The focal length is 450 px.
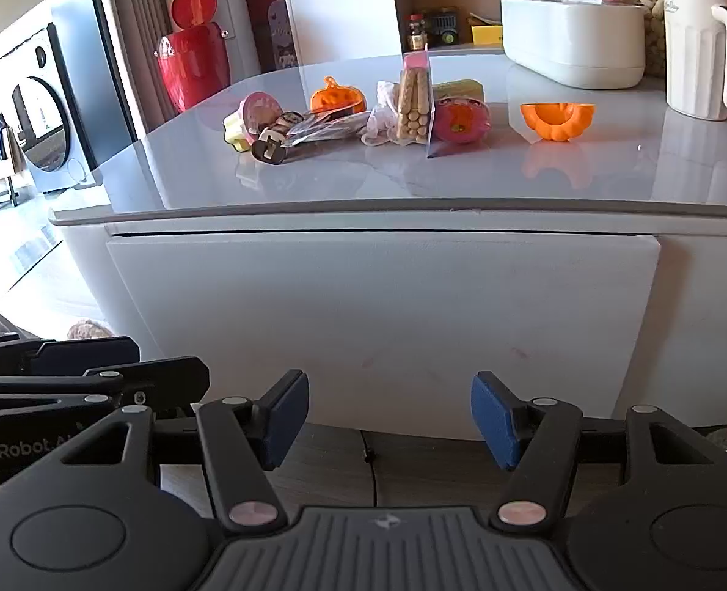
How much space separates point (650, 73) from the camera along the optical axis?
0.419 metres

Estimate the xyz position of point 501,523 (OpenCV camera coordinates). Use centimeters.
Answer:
(1.8, 3.2, 5.5)

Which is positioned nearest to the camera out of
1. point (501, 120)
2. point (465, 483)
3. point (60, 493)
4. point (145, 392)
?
point (60, 493)

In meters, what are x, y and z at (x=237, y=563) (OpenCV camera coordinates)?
(-0.016, 0.033, 0.048)

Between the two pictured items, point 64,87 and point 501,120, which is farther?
point 64,87

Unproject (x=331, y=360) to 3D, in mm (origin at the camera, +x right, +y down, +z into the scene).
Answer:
(-27, 54, 377)

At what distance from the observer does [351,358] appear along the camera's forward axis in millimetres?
368

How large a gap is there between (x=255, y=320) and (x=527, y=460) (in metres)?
0.323

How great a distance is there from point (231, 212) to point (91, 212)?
18.5 cm

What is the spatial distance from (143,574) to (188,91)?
5.484ft

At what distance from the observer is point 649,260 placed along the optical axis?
0.799 feet

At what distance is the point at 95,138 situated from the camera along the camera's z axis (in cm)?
167.0

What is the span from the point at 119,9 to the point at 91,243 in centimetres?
152.4

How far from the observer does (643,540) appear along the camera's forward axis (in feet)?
0.149

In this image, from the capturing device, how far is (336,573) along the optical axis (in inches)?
1.87

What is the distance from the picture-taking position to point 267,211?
1.018 ft

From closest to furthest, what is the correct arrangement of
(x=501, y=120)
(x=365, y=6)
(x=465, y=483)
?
(x=501, y=120), (x=465, y=483), (x=365, y=6)

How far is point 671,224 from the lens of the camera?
0.760ft

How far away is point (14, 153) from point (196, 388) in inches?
105.70

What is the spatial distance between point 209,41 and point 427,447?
4.820 ft

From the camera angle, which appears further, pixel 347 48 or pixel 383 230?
pixel 347 48

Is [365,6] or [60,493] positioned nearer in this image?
[60,493]

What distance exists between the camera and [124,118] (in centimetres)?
155.9
